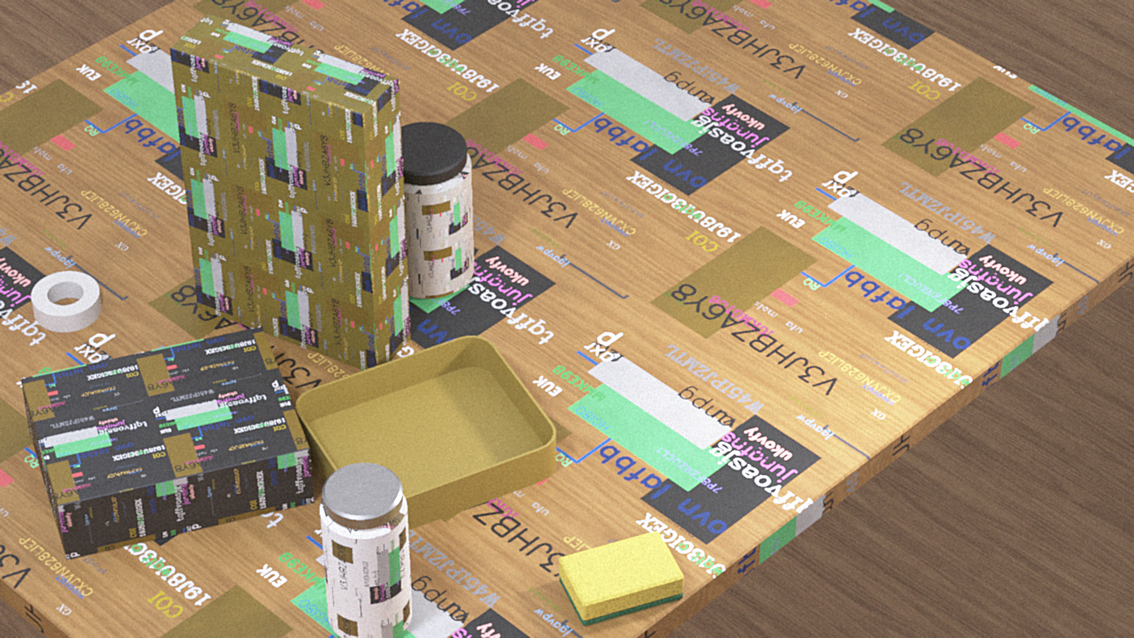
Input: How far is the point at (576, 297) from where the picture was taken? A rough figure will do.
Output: around 271 centimeters
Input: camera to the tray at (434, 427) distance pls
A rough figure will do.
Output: around 258 centimeters
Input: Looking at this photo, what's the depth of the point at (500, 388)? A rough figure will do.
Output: around 262 centimeters
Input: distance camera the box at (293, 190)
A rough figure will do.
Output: around 254 centimeters
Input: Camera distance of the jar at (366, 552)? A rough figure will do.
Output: around 233 centimeters
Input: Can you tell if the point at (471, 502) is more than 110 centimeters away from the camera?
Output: yep
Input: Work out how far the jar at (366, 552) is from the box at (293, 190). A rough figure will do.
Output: around 36 centimeters
